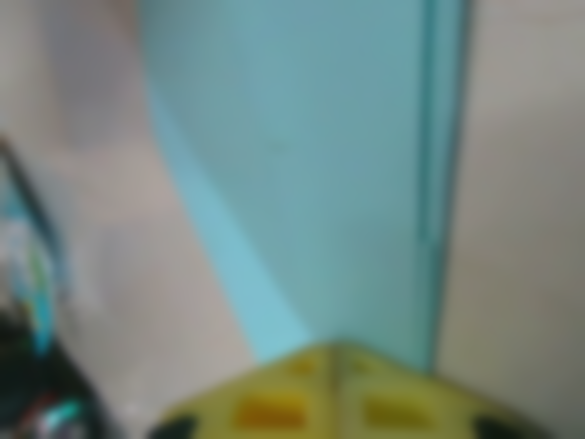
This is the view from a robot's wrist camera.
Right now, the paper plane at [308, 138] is 2in from the gripper tips.
